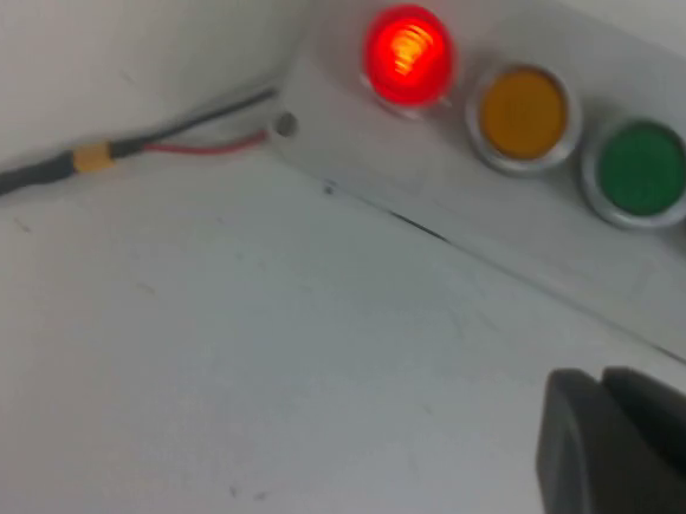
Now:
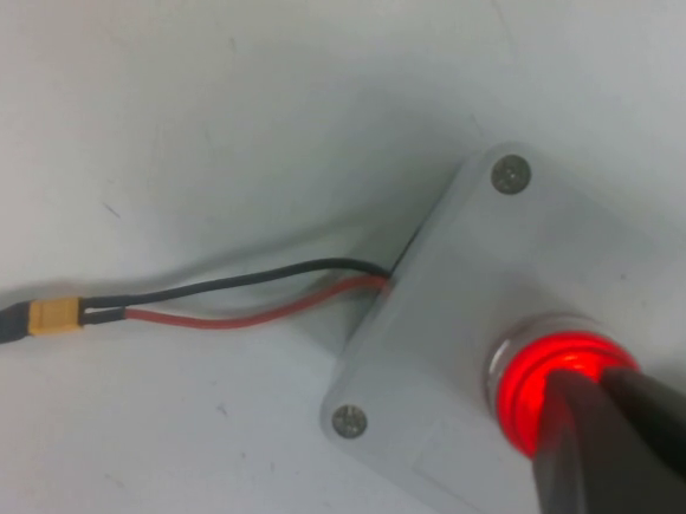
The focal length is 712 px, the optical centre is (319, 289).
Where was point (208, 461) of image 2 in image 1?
[210, 257]
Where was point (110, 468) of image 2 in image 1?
[139, 272]
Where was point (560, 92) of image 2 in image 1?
out of view
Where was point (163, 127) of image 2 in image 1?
[161, 14]
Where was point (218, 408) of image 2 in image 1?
[214, 215]
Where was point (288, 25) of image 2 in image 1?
out of view
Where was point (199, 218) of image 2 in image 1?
[190, 75]
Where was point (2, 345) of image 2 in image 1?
[56, 188]
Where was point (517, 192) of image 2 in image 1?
out of view
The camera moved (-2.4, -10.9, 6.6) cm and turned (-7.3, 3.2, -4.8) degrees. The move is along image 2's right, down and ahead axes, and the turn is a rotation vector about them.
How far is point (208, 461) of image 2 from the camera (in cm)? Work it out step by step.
Match in image 1: (210, 257)
Lens distortion: small
Without the rotation = (210, 257) rotated by (7.3, -3.2, 4.8) degrees = (174, 153)
Shift in y = 153 − 461 = -308 px
Pixels from centre = 153 − 289 = -136 px
Depth = (focal length × move down − pixels from centre × move ahead) ÷ shift = (712 × (-10.9) − (-136) × 6.6) ÷ (-308) = (-7760.8 − (-897.6)) ÷ (-308) = -6863.2 ÷ (-308) = 22.3 cm
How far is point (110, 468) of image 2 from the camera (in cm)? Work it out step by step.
Match in image 1: (139, 272)
Lens distortion: small
Without the rotation = (139, 272) rotated by (7.3, -3.2, 4.8) degrees = (99, 162)
Shift in y = 162 − 468 = -306 px
Pixels from centre = 162 − 289 = -127 px
Depth = (focal length × move down − pixels from centre × move ahead) ÷ shift = (712 × (-10.9) − (-127) × 6.6) ÷ (-306) = (-7760.8 − (-838.2)) ÷ (-306) = -6922.6 ÷ (-306) = 22.6 cm
